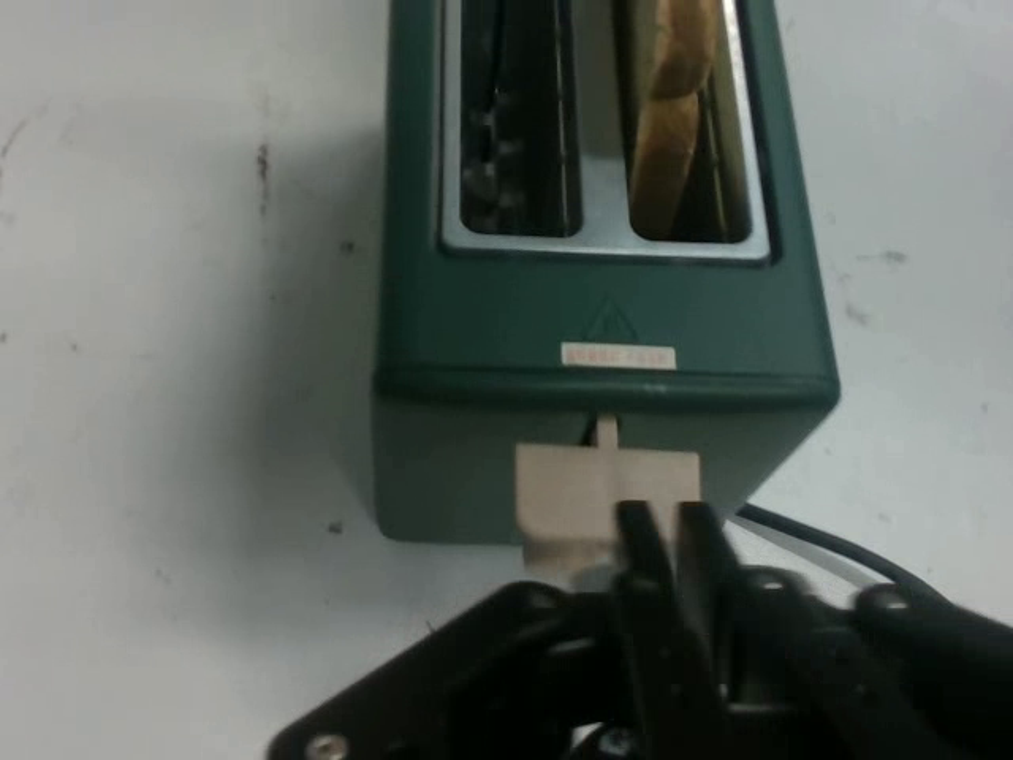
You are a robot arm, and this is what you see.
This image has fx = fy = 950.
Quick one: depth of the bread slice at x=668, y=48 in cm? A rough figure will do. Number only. 26
